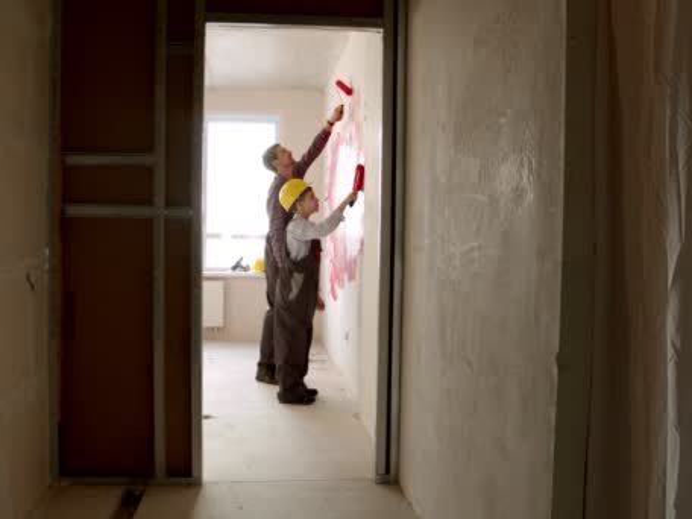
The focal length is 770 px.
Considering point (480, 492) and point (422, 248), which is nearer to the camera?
point (480, 492)

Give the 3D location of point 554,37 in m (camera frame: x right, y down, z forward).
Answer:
(0.43, -0.45, 1.57)

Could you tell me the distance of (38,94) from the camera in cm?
313

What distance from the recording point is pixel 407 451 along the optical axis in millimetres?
3295

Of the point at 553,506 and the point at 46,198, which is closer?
the point at 553,506

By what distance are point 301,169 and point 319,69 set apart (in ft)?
6.50

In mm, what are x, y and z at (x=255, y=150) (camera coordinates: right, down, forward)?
(-908, -1091, 7727)

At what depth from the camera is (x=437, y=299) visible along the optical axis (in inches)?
106

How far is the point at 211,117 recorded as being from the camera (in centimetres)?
766

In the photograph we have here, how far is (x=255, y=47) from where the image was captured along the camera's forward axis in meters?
5.88

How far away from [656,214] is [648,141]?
132 mm

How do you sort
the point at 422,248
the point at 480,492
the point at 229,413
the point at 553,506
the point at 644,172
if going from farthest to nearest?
the point at 229,413 → the point at 422,248 → the point at 480,492 → the point at 553,506 → the point at 644,172

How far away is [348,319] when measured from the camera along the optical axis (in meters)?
5.45

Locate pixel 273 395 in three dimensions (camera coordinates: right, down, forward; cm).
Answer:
(-48, 91, 514)

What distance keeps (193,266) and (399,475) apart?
1.31m

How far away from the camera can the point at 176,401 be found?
11.3ft

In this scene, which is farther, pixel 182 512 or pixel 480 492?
pixel 182 512

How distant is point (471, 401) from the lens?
221 centimetres

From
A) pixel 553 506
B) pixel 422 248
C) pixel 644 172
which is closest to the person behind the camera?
pixel 644 172

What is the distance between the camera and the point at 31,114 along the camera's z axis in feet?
9.97

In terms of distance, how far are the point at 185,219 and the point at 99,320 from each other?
59cm

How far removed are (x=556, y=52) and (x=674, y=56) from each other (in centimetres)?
41

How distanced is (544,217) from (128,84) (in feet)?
7.56
